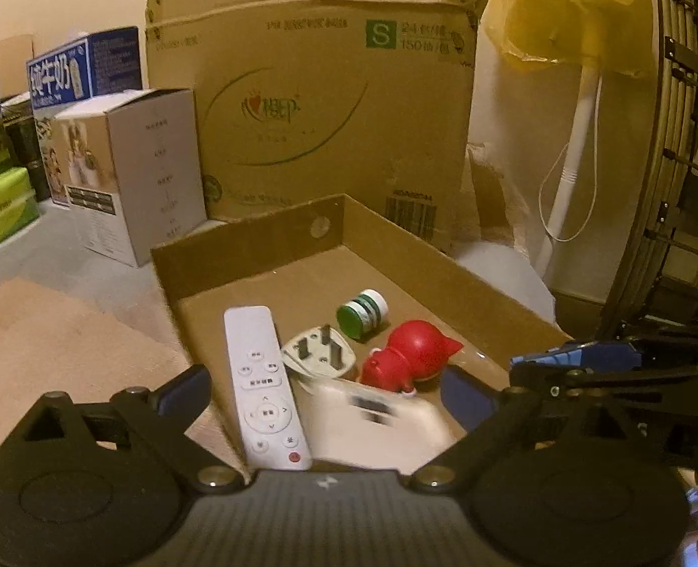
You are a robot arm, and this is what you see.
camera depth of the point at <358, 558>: 4.3 centimeters
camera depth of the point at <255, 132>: 38.3 centimeters
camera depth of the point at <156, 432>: 7.0 centimeters
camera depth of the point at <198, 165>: 42.7 centimeters
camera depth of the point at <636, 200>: 84.1 centimeters
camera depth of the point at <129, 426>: 7.1 centimeters
